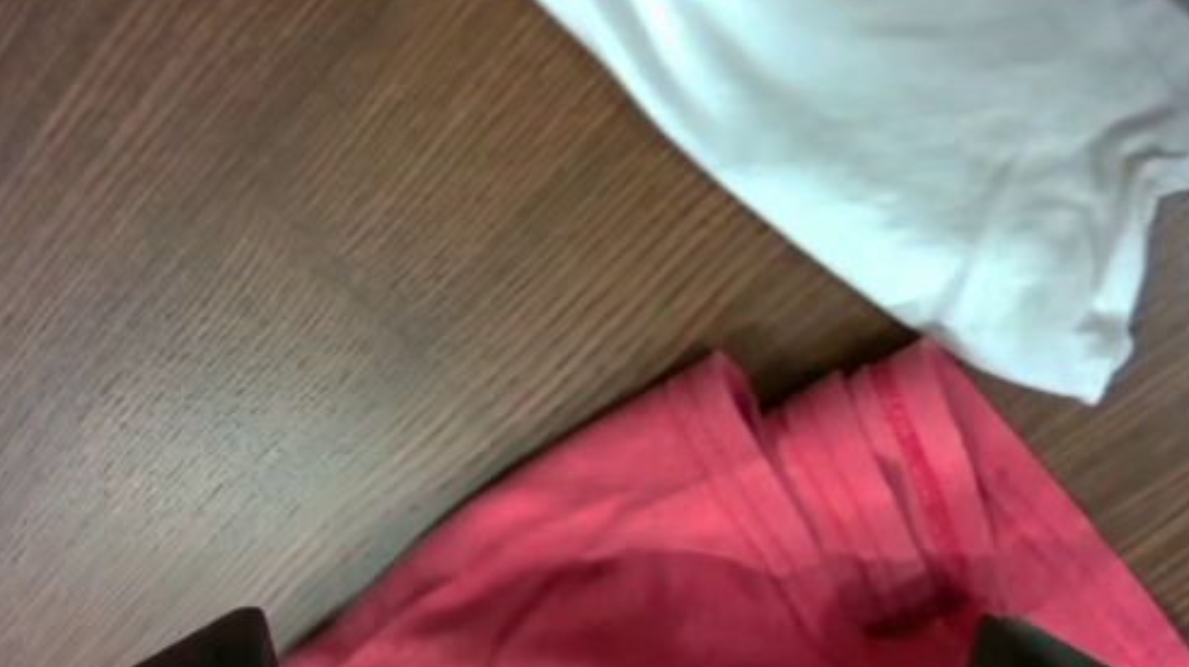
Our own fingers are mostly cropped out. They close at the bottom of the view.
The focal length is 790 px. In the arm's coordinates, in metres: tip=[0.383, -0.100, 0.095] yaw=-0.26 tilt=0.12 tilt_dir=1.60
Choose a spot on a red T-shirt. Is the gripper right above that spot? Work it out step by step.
Red T-shirt: pixel (675, 627)
Going straight down, the gripper lands at: (654, 373)
Error right in the picture ~ 0.006 m
Error up in the picture ~ -0.067 m
Picture right, in the arm's axes = (cos(yaw), sin(yaw)) = (cos(-0.26), sin(-0.26)) = (0.966, -0.257)
Picture up, in the arm's axes = (-sin(yaw), cos(yaw)) = (0.257, 0.966)
Move = error right * picture right + error up * picture up = 0.006 * (0.966, -0.257) + (-0.067) * (0.257, 0.966) = (-0.011, -0.066) m
Goal = tip + move = (0.383, -0.100) + (-0.011, -0.066) = (0.372, -0.166) m
Length of the move = sqrt((-0.011)**2 + (-0.066)**2) = 0.067 m
Lined up (within 0.02 m)? 0.067 >= 0.02, so no
